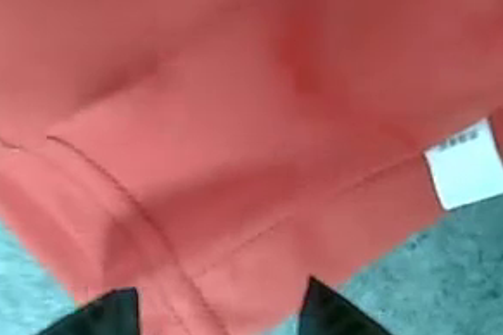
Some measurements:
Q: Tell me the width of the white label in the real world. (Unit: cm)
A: 1.6 cm
